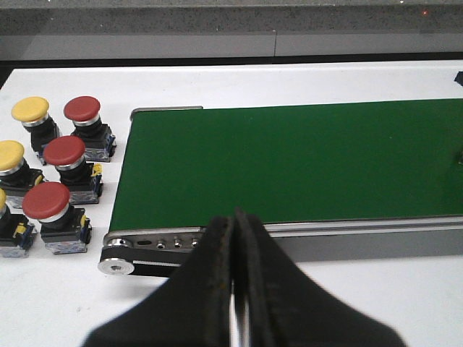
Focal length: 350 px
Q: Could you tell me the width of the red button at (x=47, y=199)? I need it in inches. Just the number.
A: 1.5
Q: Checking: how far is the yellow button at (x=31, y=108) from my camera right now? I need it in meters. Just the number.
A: 0.384
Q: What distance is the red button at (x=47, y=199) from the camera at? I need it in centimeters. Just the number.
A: 30.6
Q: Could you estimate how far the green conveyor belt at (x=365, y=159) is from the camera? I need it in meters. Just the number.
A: 0.340
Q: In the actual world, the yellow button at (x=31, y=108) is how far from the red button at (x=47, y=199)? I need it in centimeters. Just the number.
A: 13.1
